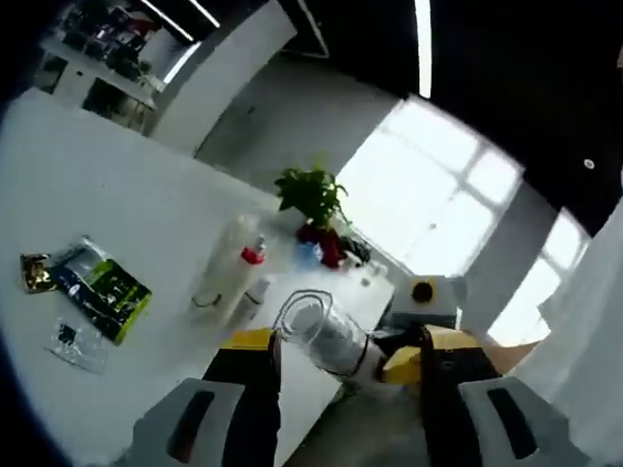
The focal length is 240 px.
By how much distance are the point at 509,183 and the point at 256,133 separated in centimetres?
319.6

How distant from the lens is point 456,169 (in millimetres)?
2076

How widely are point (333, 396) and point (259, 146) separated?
3.002 meters

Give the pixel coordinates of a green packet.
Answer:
(105, 287)

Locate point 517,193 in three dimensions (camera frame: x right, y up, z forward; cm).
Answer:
(215.8, 43.4, 174.4)

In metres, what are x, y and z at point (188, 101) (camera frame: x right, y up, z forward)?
(-1.430, 1.439, 2.049)

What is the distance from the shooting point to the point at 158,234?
410 millimetres

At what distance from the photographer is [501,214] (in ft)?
6.044

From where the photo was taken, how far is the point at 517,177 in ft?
5.836

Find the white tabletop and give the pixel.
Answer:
(66, 190)

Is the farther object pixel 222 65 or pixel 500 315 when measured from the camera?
pixel 222 65

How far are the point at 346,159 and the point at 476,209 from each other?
1.520 meters

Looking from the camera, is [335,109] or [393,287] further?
[335,109]

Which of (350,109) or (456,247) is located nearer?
(456,247)

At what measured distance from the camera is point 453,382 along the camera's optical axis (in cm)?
5.8

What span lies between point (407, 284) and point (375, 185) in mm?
2291

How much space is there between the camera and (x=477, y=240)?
1.933 m

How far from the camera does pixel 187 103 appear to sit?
206.2 cm

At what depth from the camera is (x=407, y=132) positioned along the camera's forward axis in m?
2.306
